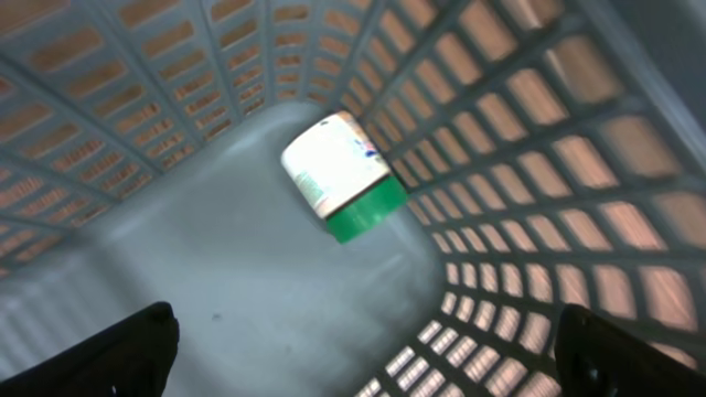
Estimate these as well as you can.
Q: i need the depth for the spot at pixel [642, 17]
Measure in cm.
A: 10.8 cm
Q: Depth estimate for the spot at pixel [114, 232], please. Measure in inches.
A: 10.8 in
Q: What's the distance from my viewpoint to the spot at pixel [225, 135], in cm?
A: 29.4 cm
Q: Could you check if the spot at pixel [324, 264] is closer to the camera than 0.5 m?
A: yes
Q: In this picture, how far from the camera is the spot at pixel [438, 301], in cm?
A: 31.2 cm
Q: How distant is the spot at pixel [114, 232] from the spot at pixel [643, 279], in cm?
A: 33.7 cm
